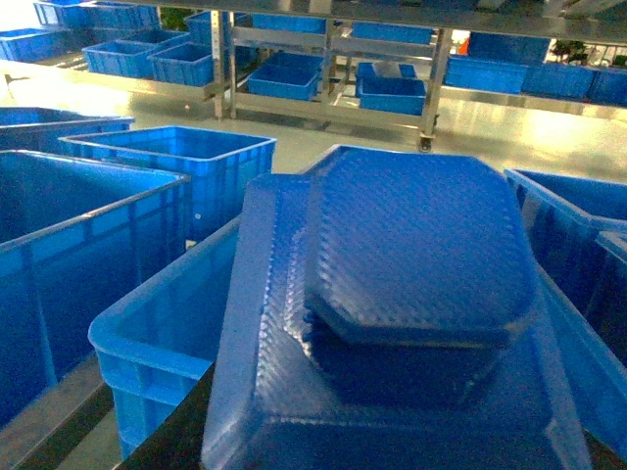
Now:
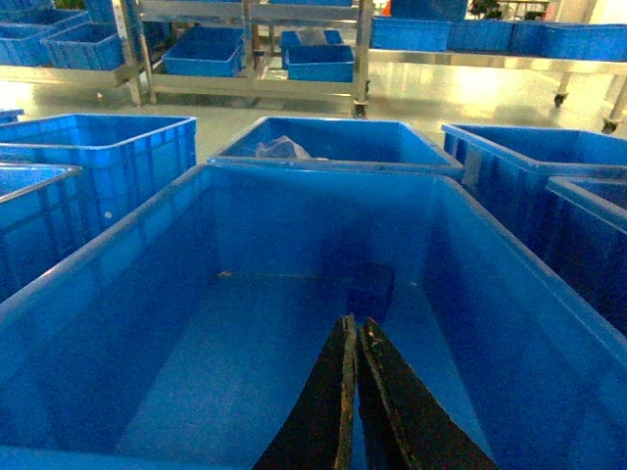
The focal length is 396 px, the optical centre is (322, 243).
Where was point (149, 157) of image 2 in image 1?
[235, 171]
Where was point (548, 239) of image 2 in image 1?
[594, 289]
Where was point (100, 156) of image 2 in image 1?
[200, 167]
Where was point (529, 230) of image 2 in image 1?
[577, 279]
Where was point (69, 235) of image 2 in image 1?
[174, 229]
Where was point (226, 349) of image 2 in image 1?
hidden
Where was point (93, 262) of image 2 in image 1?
[212, 254]
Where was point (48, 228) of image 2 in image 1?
[161, 223]
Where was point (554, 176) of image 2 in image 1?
[605, 231]
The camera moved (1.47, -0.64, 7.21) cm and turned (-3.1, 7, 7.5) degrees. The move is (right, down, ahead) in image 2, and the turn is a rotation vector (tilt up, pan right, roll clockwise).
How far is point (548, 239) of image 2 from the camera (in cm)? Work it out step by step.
Same point in image 1: (594, 289)
Lens distortion: small
With the camera's turn undone = (594, 289) rotated by (3.1, -7, -7.5) degrees = (530, 235)
Disparity in x = 530 - 548 = -18 px
Pixels from centre = 530 - 322 = 208 px
Depth = (focal length · move right - pixels from centre · move ahead) / disparity = (396 · 1.47 - 208 · 7.21) / (-18) = (582.12 - 1499.68) / (-18) = -917.56 / (-18) = 51.0 cm
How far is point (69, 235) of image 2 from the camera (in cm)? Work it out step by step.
Same point in image 1: (174, 229)
Lens distortion: small
With the camera's turn undone = (174, 229) rotated by (3.1, -7, -7.5) degrees = (114, 230)
Disparity in x = 114 - 69 = 45 px
Pixels from centre = 114 - 322 = -208 px
Depth = (focal length · move right - pixels from centre · move ahead) / disparity = (396 · 1.47 - (-208) · 7.21) / 45 = (582.12 - (-1499.68)) / 45 = 2081.8 / 45 = 46.3 cm
